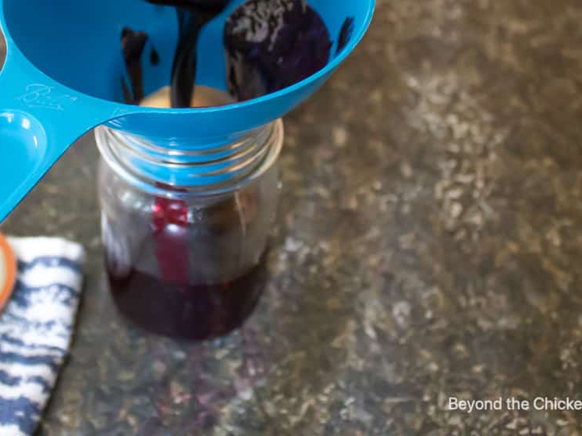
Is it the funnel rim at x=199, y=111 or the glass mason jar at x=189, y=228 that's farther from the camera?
Looks like the glass mason jar.
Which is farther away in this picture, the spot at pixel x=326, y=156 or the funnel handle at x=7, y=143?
That would be the spot at pixel x=326, y=156.
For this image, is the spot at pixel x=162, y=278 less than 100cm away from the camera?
yes
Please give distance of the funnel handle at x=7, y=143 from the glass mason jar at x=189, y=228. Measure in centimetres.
That's roughly 12.6cm.
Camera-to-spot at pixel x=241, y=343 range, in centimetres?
Roughly 50.7cm.
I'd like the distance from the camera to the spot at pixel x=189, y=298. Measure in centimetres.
Roughly 49.9cm.
